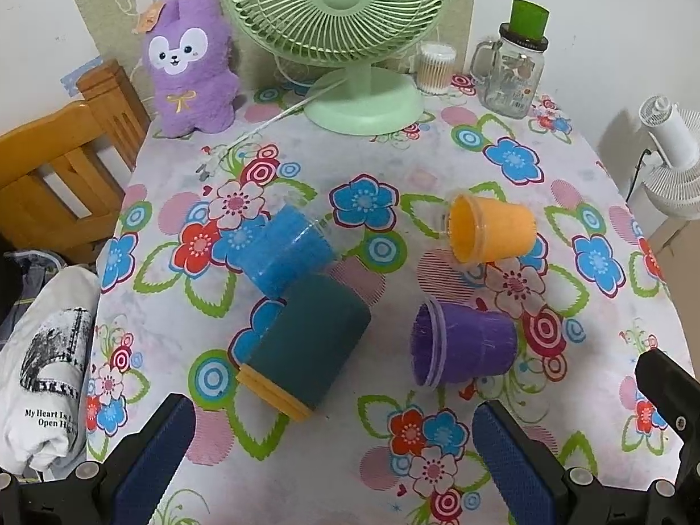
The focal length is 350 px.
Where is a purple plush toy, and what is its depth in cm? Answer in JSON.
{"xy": [191, 66], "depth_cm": 36.4}
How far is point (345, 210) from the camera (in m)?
0.373
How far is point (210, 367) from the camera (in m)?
0.309
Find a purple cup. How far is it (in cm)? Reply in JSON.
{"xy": [464, 351], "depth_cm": 23.5}
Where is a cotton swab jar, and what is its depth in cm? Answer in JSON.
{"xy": [435, 66], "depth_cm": 41.9}
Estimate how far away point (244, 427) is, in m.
0.283
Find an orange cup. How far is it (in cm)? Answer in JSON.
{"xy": [493, 238], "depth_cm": 28.0}
